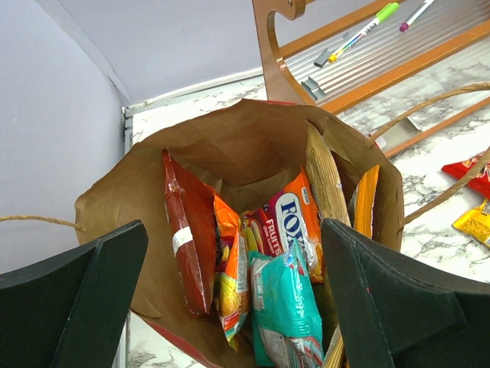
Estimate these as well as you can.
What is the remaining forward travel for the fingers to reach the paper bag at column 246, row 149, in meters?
0.193 m
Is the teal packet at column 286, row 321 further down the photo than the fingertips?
yes
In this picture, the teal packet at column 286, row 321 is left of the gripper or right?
right
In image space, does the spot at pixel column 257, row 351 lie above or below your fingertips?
below
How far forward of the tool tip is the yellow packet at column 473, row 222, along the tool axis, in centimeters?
15.1 cm
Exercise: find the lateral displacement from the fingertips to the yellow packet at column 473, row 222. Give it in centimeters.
right 33.4 cm
